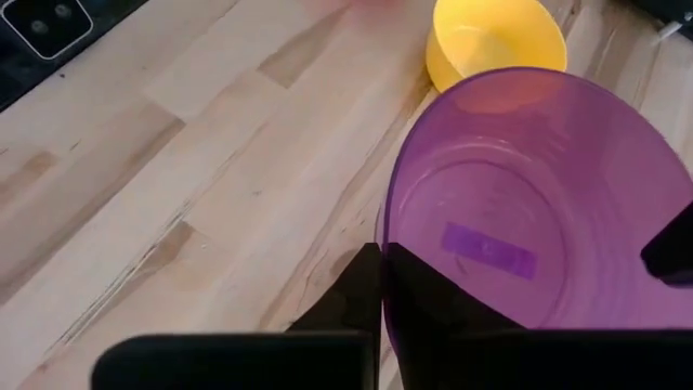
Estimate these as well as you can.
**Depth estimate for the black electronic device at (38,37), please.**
approx. 22.5 cm

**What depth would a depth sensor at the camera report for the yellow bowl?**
approx. 33.4 cm

